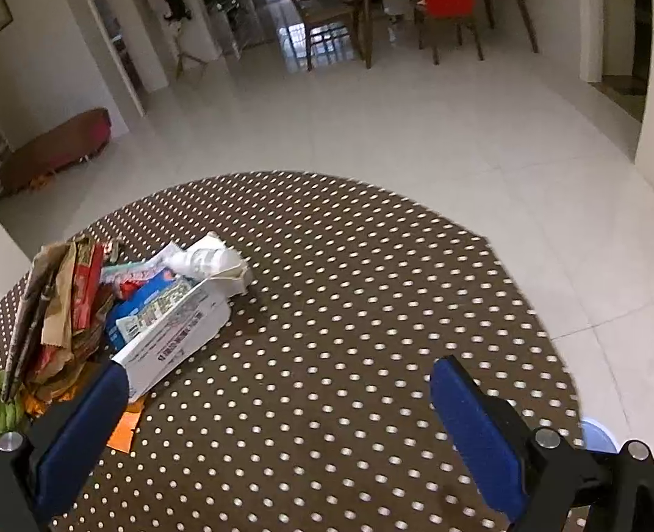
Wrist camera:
What is the distance between the camera and the spot at (411, 0)?
1) 3.0 m
2) 1.0 m
3) 1.7 m
4) 0.6 m
1
Which of the two, the dotted table located at (338, 306) or the spot at (65, 153), is further from the camera?
1) the spot at (65, 153)
2) the dotted table located at (338, 306)
1
the spot at (25, 100) further than 1 m from cam
1) No
2) Yes
2
From where this photo was taken, how far away is the spot at (352, 42)?
1) 5.8 m
2) 2.8 m
2
Between the dotted table located at (338, 306) and the spot at (179, 68), what's the distance?
1) 2.0 m
2) 8.9 m
3) 4.2 m
3
Compute the depth of the spot at (83, 148) in camera coordinates.
1) 2.4 m
2) 1.3 m
1
